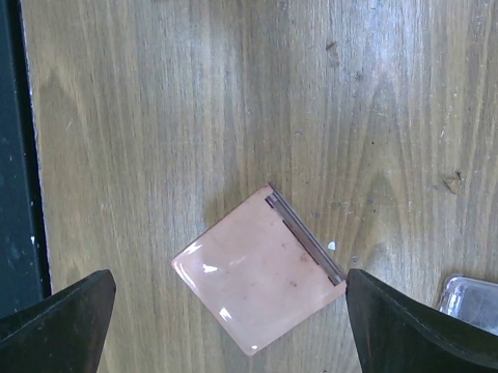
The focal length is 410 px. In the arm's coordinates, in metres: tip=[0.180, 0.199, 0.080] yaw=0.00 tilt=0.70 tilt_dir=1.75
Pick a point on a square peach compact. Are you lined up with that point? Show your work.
Square peach compact: at (258, 269)
Spot straight below the gripper: (249, 245)
Gap right in the image ≈ 0.004 m
Gap up in the image ≈ -0.013 m
Image right, in the arm's axes = (cos(yaw), sin(yaw)) = (cos(0.00), sin(0.00)) = (1.000, 0.000)
Image up, in the arm's axes = (-sin(yaw), cos(yaw)) = (0.000, 1.000)
Move = gap right × image right + gap up × image up = 0.004 × (1.000, 0.000) + (-0.013) × (0.000, 1.000) = (0.004, -0.013) m
New position = tip + move = (0.180, 0.199) + (0.004, -0.013) = (0.184, 0.186) m
Distance to move = √(0.004² + (-0.013)²) = 0.014 m
Lined up (within 0.02 m)? 0.014 < 0.02, so yes
